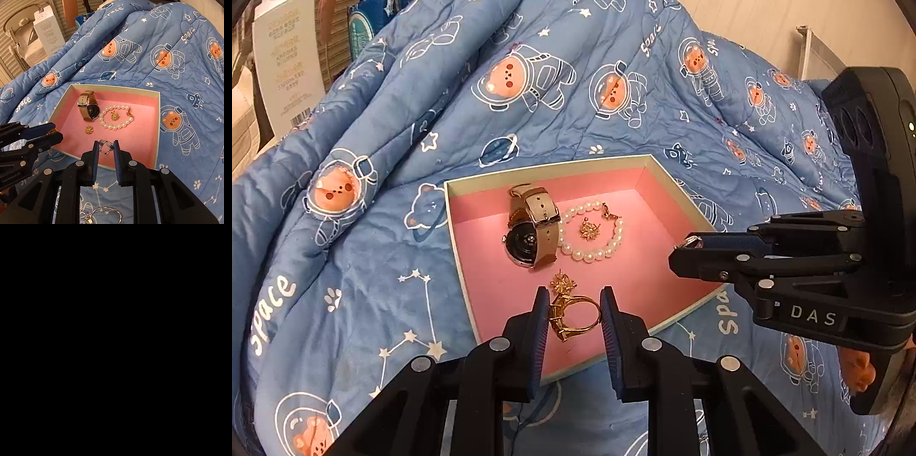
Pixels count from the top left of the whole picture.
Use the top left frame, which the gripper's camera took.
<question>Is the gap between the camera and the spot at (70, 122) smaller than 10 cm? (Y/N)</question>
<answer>N</answer>
